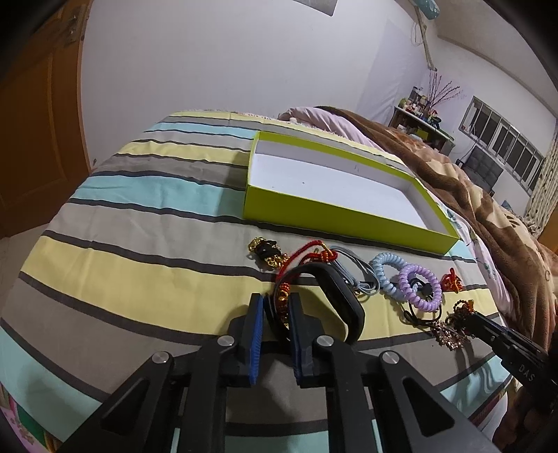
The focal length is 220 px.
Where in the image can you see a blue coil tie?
[381,276]

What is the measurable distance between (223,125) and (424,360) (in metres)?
0.445

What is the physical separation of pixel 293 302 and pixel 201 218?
0.114 meters

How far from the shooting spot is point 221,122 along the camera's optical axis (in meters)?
0.362

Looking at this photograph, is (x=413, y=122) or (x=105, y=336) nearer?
(x=105, y=336)

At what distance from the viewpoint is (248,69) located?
37.72 inches

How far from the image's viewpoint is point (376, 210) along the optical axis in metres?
0.254

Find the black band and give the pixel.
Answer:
(334, 297)

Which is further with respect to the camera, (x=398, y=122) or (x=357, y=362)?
(x=398, y=122)

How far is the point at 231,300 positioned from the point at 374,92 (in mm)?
2253

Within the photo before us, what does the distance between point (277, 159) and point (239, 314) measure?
0.225m

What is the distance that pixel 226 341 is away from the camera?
0.246 ft

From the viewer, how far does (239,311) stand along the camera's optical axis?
0.426 feet

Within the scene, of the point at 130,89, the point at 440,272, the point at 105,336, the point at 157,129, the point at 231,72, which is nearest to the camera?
the point at 105,336

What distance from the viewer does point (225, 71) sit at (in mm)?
908

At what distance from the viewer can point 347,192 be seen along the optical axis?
26.5cm

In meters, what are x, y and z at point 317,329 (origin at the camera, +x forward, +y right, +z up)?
(0.087, 0.018, -0.037)

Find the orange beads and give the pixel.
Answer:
[283, 299]

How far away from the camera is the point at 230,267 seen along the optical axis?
0.151 meters

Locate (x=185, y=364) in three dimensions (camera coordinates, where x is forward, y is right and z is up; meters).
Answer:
(0.066, -0.034, -0.045)
